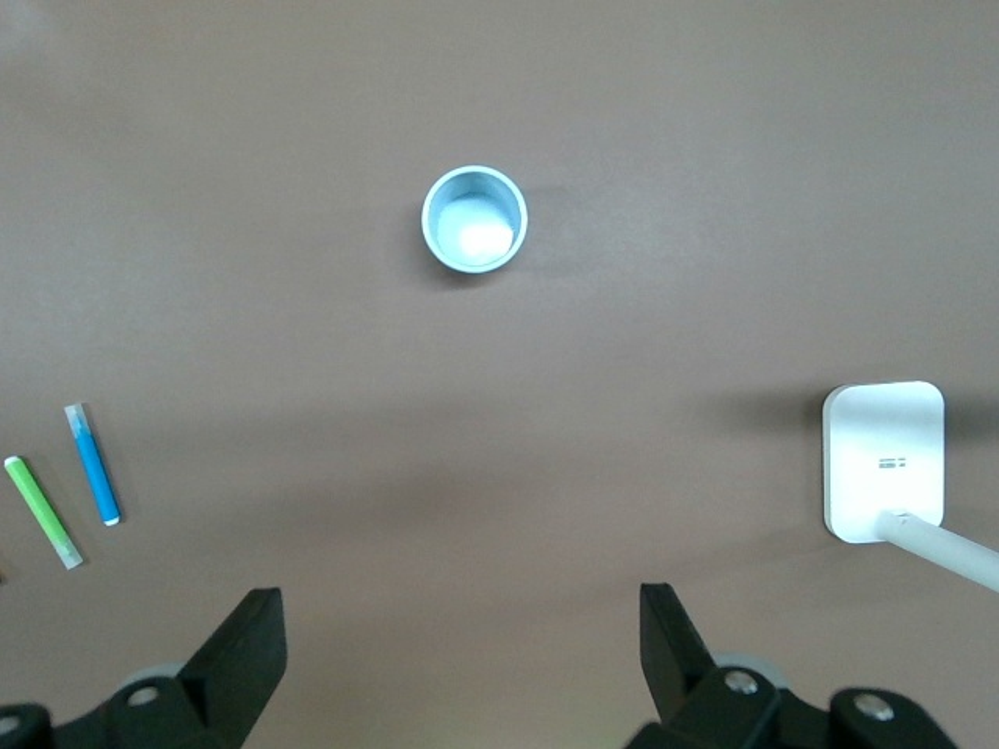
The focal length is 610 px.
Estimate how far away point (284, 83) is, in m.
0.590
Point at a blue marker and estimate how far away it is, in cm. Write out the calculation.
Position in the image: (74, 412)
Edges: (73, 404), (113, 524)
Size in the image = √((113 − 73)² + (524 − 404)²) = 126 px
Actual size ≈ 13.1 cm
Distance = focal length × actual size ÷ size in the image = 610 × 13.1 ÷ 126 = 63.4 cm
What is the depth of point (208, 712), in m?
0.112
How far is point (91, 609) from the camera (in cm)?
65.2
